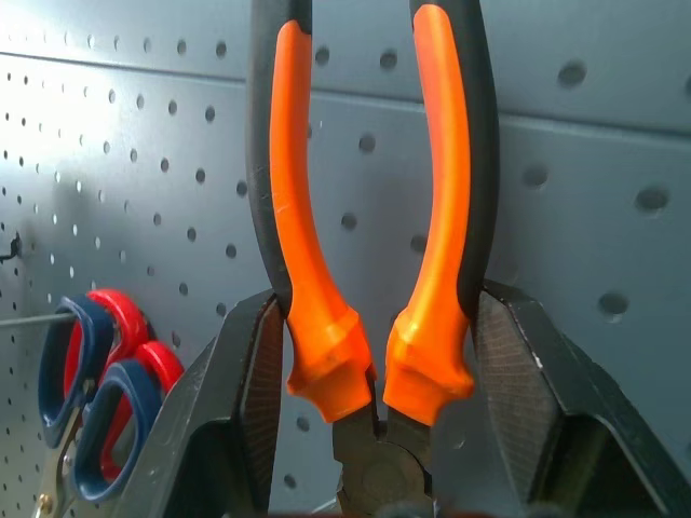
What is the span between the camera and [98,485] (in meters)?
0.18

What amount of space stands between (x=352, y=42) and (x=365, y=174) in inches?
1.65

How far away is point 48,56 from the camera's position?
23.7cm

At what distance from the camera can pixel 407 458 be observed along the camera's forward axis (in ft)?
0.30

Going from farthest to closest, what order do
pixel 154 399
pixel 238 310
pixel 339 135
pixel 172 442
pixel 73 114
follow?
pixel 73 114, pixel 154 399, pixel 339 135, pixel 238 310, pixel 172 442

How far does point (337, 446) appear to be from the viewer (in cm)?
9.4

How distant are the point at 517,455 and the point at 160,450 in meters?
0.06

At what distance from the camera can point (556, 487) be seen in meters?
0.07

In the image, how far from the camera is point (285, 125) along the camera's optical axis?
8.2 centimetres

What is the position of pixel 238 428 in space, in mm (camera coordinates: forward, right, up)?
(62, -15, -25)

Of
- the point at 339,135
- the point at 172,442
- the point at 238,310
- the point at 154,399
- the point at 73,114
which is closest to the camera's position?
the point at 172,442

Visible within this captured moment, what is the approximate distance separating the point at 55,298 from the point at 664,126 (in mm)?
286

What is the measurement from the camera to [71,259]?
9.16 inches

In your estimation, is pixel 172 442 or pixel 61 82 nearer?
pixel 172 442

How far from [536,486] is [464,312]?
1.28 inches

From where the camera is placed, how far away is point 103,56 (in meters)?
0.21

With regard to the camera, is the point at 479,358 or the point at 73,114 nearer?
the point at 479,358

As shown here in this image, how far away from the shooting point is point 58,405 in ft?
0.65

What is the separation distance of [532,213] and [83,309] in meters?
0.18

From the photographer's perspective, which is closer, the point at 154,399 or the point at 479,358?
the point at 479,358

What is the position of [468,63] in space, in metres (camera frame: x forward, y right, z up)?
(0.077, 0.023, 0.036)

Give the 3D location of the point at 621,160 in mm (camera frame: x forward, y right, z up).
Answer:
(99, 66, 23)

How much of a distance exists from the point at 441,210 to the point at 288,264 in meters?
0.03
